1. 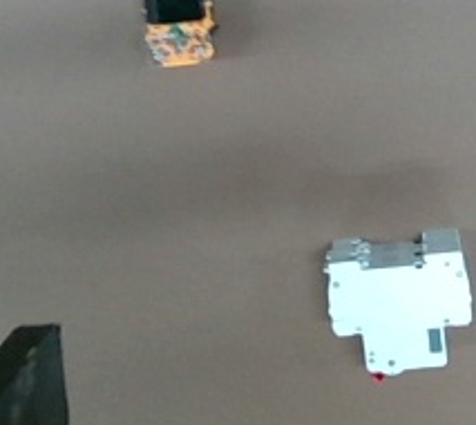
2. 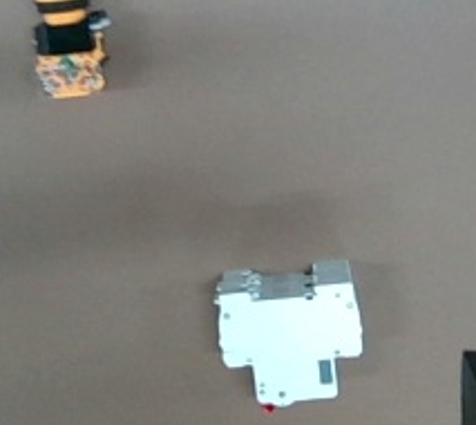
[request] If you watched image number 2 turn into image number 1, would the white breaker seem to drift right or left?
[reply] Right.
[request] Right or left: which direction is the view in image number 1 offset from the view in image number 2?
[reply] Left.
